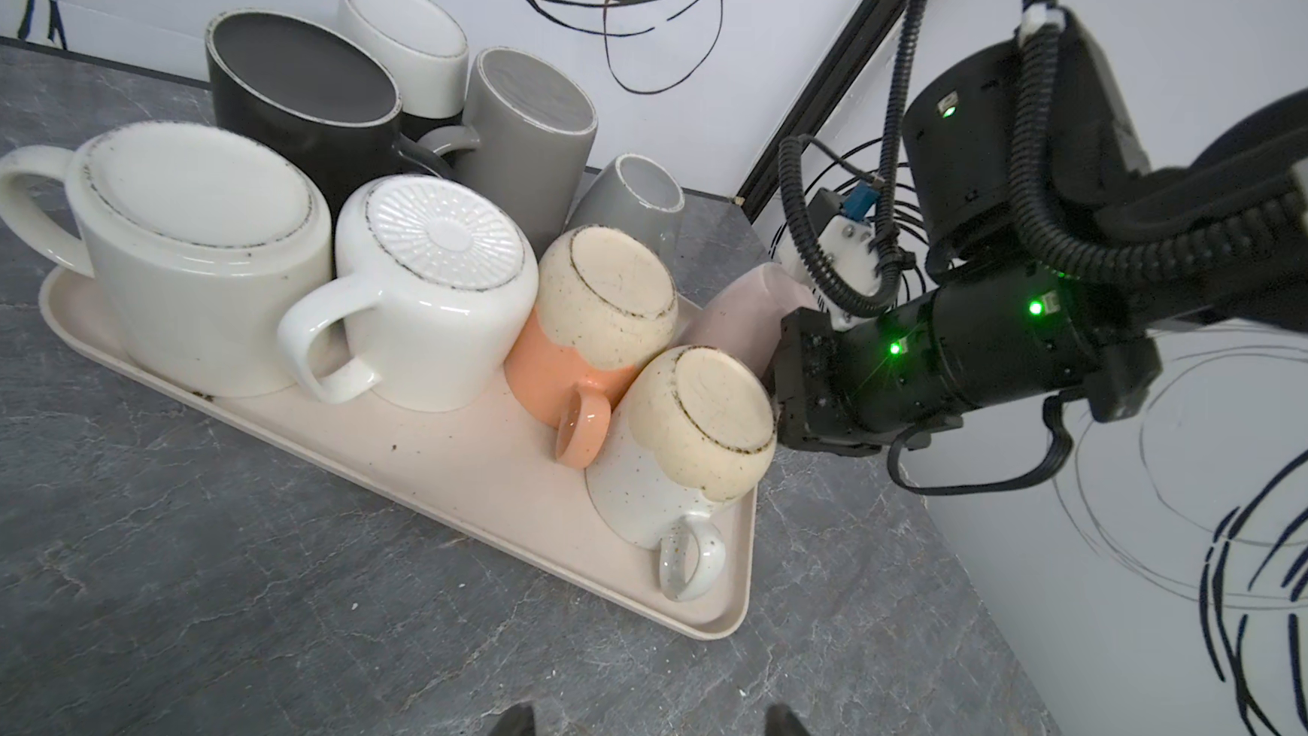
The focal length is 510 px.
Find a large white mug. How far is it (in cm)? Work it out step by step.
Position in the image: (201, 218)
Endpoints: (121, 334), (194, 124)
Apparent span = √((194 - 121)² + (334 - 124)²) = 222 px
Actual span ≈ 8.8 cm
Depth = focal length × actual span / apparent span = 510 × 8.8 / 222 = 20.2 cm
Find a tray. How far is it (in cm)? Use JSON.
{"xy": [467, 466], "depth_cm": 28.6}
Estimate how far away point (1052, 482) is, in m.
0.458
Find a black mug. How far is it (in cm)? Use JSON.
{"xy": [301, 89], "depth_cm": 23.5}
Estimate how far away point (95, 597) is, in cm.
19.1
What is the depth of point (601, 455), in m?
0.296
